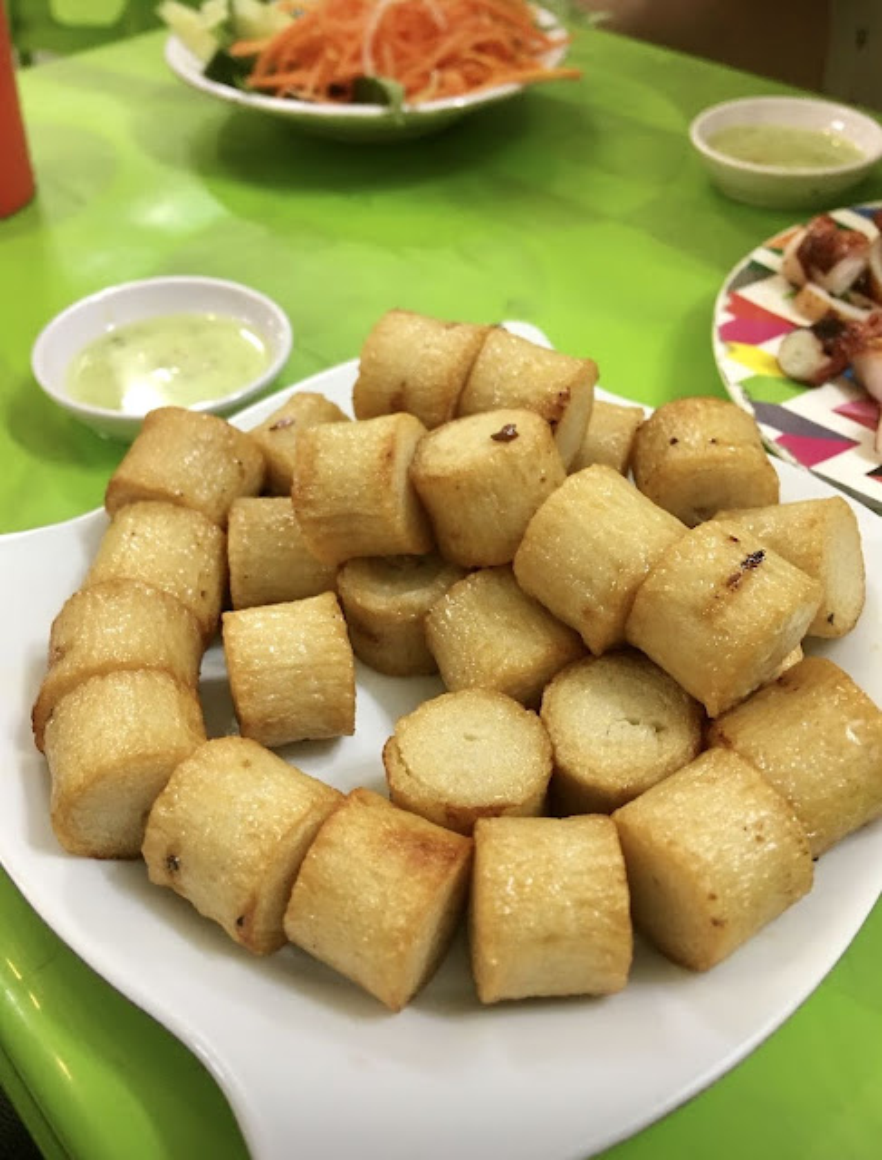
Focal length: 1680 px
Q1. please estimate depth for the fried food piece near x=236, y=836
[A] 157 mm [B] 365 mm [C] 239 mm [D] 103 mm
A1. [B]

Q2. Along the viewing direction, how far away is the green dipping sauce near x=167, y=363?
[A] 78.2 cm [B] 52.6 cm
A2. [B]

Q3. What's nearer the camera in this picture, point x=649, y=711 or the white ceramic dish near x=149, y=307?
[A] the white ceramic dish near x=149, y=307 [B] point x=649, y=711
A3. [B]

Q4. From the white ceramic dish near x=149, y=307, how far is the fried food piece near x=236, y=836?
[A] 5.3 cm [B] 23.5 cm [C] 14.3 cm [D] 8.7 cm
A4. [B]

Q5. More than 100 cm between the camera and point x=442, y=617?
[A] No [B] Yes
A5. [A]

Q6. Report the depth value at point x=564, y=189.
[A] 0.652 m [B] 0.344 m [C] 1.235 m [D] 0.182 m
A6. [A]

